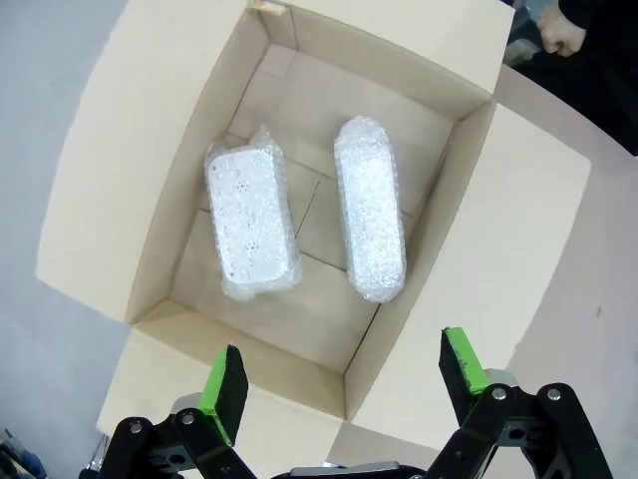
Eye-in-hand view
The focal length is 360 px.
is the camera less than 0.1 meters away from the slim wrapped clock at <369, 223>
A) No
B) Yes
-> A
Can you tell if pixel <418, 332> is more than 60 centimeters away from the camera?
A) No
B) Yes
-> A
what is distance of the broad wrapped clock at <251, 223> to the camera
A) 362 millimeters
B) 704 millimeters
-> A
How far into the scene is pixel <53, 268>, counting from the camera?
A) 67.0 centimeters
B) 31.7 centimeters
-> B
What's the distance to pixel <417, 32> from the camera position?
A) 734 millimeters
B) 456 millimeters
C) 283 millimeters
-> C
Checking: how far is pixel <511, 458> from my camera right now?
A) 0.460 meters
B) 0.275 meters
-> A
